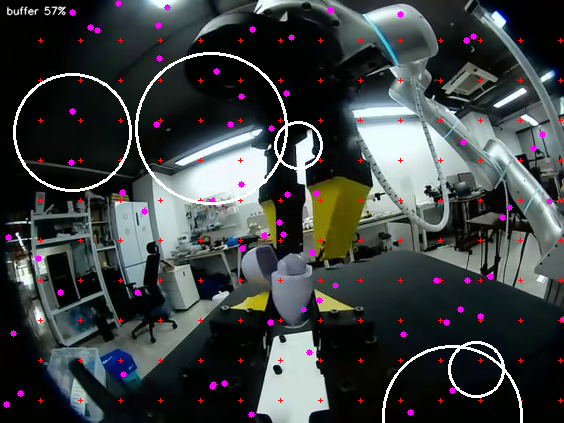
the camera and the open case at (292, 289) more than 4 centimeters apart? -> Yes
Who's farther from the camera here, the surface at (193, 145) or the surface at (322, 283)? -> The surface at (193, 145)
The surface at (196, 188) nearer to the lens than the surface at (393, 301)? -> No
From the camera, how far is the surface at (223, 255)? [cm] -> Roughly 267.8 centimeters
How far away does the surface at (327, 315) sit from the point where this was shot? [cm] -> Roughly 7.6 centimeters
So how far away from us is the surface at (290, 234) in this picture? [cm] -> Roughly 12.0 centimeters
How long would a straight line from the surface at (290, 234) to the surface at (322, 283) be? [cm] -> Roughly 47.0 centimeters
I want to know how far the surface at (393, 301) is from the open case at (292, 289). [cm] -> Roughly 33.8 centimeters
